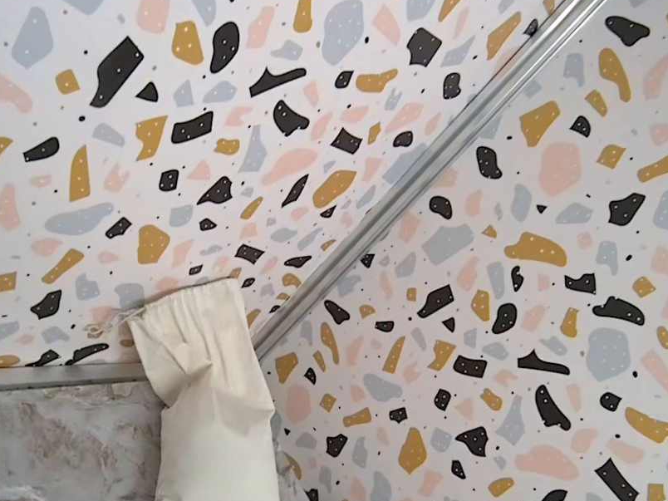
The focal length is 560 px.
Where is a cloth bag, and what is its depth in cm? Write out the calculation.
Pixel: (189, 329)
Opposite edges: (162, 414), (273, 401)
Size in pixels = √((273 - 162)² + (414 - 401)²) = 112 px
Actual size ≈ 13.8 cm
Depth = focal length · actual size / size in pixels = 560 · 13.8 / 112 = 69.0 cm
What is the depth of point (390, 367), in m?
0.84
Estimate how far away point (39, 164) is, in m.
0.46
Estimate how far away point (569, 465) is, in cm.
71.6
